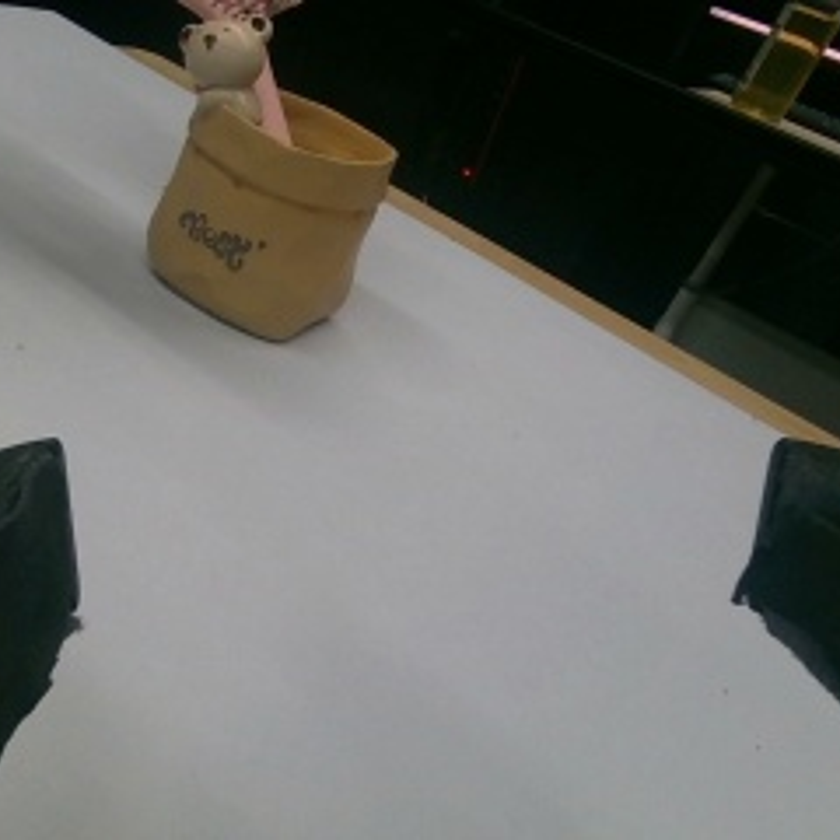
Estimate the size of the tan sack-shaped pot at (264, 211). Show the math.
Actual span ≈ 7.2 cm
Edge pixels: (177, 174), (355, 248)
Span in pixels = √((355 - 177)² + (248 - 174)²) = 193 px
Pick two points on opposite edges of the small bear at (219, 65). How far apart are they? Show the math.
Actual span ≈ 2.5 cm
Edge pixels: (187, 62), (261, 70)
Span in pixels = √((261 - 187)² + (70 - 62)²) = 74 px
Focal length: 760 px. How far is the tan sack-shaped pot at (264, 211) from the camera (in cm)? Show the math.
Distance from the camera = focal length · actual span / span in pixels = 760 · 7.2 / 193 = 28.4 cm
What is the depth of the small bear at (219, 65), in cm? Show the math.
Distance from the camera = focal length · actual span / span in pixels = 760 · 2.5 / 74 = 25.7 cm
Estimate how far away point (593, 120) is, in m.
1.643
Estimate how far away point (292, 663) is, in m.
0.182
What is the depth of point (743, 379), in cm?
160.9
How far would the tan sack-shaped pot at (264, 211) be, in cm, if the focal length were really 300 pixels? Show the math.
Distance from the camera = focal length · actual span / span in pixels = 300 · 7.2 / 193 = 11.2 cm
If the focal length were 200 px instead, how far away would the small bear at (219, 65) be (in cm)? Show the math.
Distance from the camera = focal length · actual span / span in pixels = 200 · 2.5 / 74 = 6.8 cm
